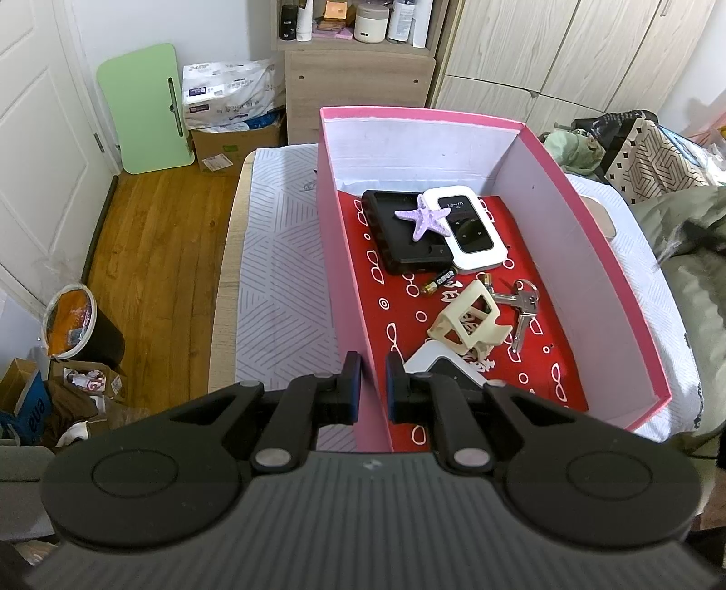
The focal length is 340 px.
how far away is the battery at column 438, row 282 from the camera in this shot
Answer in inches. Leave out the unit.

11.3

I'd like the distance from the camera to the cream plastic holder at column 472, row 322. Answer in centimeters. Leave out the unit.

26.0

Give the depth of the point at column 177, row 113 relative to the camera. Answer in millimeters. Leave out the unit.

1072

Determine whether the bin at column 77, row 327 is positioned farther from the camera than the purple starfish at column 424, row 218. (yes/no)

yes

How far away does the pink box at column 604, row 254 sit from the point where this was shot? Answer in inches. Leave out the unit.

9.0

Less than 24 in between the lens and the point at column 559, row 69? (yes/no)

no

